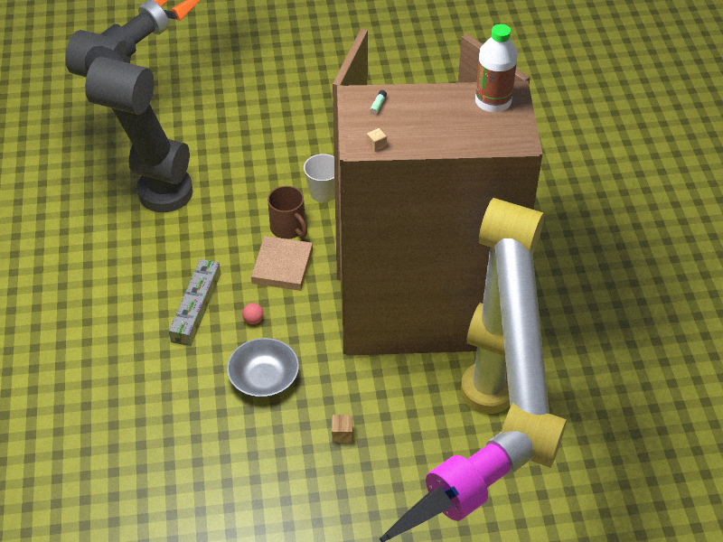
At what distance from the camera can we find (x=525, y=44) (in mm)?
2975

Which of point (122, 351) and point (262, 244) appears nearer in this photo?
point (122, 351)

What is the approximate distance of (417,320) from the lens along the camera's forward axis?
89.68 inches

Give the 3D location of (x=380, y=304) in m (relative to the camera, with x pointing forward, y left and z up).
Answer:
(2.237, -0.035, -0.064)

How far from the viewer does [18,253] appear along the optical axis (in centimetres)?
252.7

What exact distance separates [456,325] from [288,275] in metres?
0.383

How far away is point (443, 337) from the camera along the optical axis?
232.3 cm

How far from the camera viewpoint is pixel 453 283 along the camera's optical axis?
86.50 inches

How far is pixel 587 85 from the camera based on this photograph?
2876mm

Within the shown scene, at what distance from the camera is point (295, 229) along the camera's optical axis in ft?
8.328

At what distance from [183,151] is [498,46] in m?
0.863

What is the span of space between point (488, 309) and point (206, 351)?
0.608 m

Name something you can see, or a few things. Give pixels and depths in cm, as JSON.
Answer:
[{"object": "cube", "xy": [376, 139], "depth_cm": 194.5}, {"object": "box", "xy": [194, 303], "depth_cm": 239.1}]

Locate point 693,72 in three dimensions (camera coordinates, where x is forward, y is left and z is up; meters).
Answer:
(2.907, -0.809, 0.483)

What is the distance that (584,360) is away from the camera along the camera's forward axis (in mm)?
2348

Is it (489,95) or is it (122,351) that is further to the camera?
(122,351)

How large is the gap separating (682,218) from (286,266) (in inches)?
34.18

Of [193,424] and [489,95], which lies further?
[193,424]
